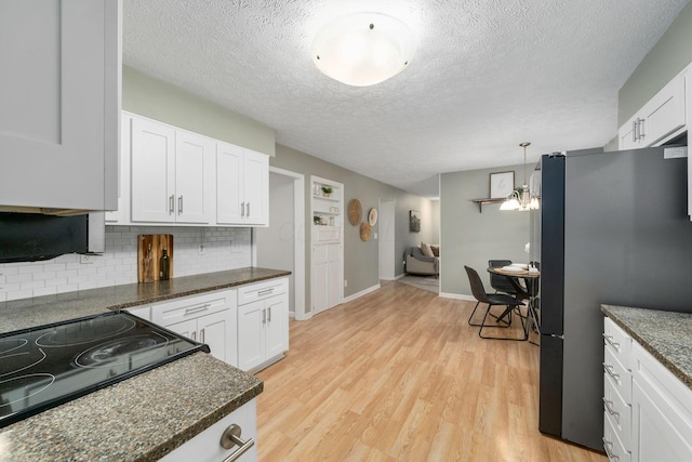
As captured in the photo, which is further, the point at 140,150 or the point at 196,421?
the point at 140,150

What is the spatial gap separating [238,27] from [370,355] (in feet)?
9.25

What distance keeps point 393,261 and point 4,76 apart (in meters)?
6.87

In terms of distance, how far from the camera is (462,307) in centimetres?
451

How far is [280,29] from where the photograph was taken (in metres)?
1.56

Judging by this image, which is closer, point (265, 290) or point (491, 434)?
point (491, 434)

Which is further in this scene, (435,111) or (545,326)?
(435,111)

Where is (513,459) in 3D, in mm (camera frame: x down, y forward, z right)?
(1277, 1553, 935)

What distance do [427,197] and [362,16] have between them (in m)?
8.22

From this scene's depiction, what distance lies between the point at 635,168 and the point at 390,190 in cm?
525

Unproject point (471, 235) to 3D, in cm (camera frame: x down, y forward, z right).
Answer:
(8, 495, 225)

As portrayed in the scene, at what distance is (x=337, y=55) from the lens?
4.81ft

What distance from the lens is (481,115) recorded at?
267cm

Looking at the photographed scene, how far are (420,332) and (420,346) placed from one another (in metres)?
0.43

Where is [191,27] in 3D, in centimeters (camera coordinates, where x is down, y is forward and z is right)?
(-114, 156, -87)

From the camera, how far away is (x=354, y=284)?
5148mm

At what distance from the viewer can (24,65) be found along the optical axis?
42 centimetres

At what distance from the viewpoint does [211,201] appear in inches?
93.7

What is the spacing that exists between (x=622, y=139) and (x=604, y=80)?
0.45 meters

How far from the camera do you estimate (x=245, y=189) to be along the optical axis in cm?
266

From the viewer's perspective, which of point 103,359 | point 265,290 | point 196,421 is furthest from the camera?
point 265,290

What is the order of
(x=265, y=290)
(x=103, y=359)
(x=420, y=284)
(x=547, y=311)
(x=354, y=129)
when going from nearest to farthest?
(x=103, y=359) → (x=547, y=311) → (x=265, y=290) → (x=354, y=129) → (x=420, y=284)

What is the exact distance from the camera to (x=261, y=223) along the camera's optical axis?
2.83m
